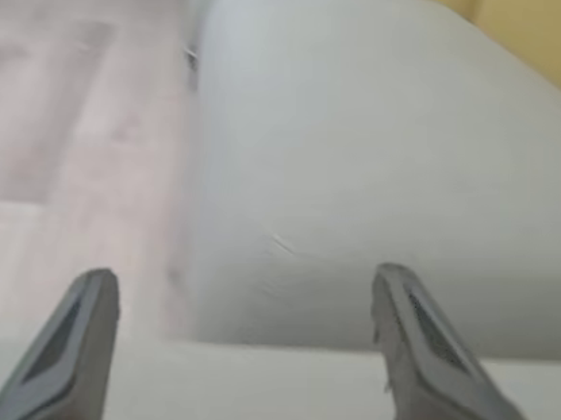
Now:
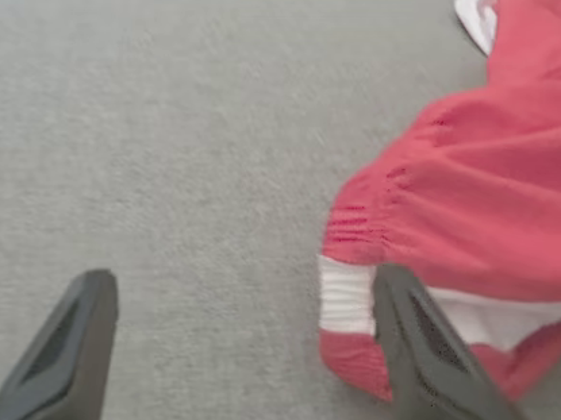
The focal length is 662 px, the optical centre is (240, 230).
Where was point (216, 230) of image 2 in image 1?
out of view
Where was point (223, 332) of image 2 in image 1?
out of view
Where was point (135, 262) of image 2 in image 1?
out of view
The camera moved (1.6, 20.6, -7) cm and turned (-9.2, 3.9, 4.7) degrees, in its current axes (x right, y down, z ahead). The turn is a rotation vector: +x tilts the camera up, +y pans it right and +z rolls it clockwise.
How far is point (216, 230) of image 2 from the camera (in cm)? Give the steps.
Match in image 1: out of view, so can't triangulate
Depth ≈ 23.4 cm
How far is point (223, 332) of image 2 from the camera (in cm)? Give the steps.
Match in image 1: out of view, so can't triangulate
Depth ≈ 20.3 cm
